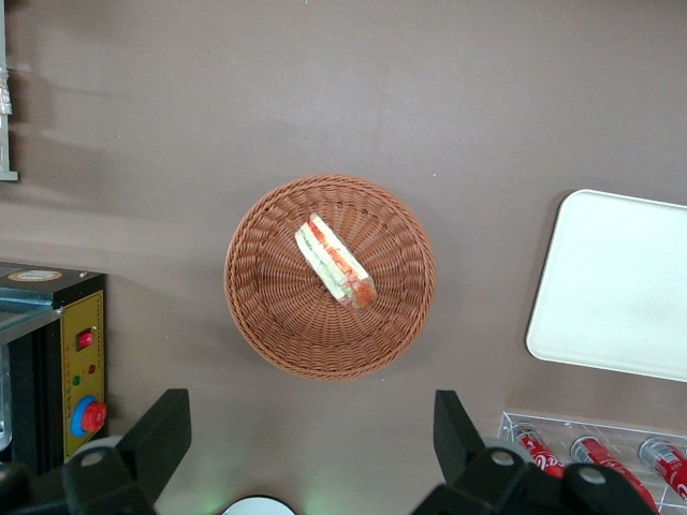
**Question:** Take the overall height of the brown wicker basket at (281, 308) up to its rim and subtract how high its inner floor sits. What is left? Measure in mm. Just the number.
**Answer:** 45

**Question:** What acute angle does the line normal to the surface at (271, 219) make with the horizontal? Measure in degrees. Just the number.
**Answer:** 36

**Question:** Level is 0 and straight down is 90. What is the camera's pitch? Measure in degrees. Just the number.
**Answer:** 79

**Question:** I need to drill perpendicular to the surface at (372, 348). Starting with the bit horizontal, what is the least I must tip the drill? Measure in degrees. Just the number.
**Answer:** 37

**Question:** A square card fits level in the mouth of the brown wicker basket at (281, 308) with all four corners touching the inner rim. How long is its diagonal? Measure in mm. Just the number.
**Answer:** 273

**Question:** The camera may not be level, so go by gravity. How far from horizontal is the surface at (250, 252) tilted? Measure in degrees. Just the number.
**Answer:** 58

